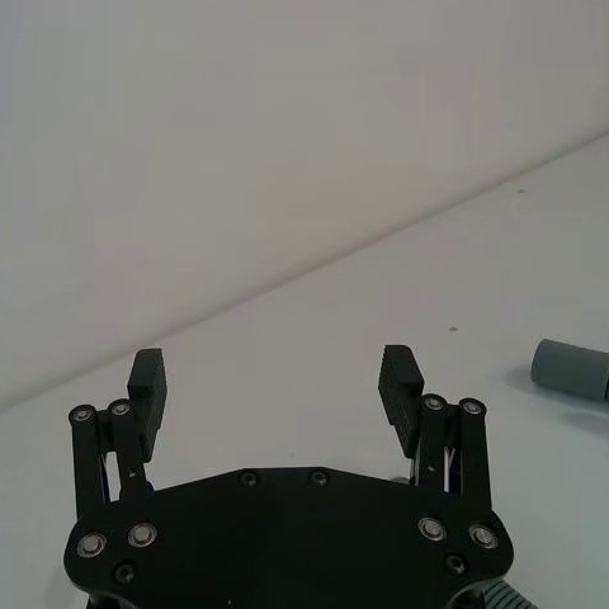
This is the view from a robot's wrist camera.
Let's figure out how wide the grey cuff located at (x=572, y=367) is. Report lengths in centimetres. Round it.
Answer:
The width across the grey cuff located at (x=572, y=367) works out to 3 cm.
